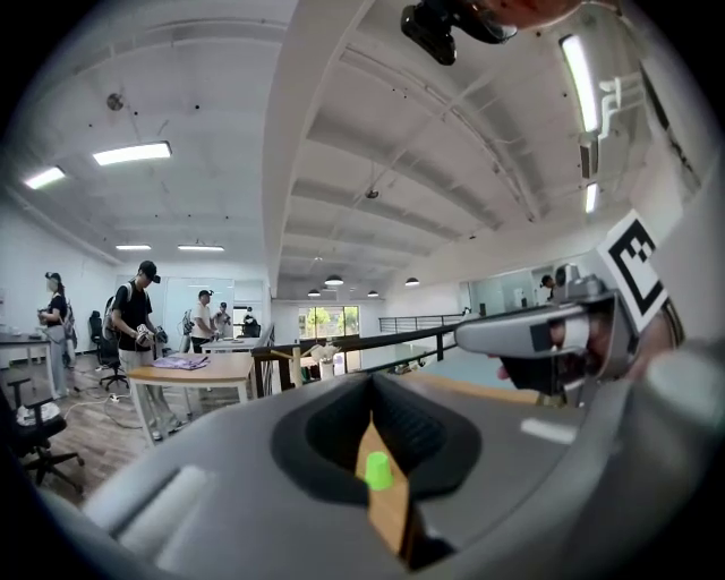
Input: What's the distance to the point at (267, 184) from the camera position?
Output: Approx. 41.2 inches
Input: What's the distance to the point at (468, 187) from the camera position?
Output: Approx. 121.7 inches
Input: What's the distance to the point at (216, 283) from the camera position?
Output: Approx. 157.4 inches
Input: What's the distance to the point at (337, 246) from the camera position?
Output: Approx. 221.1 inches
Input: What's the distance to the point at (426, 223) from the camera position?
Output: Approx. 189.8 inches
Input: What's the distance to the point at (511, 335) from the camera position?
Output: Approx. 3.3 inches
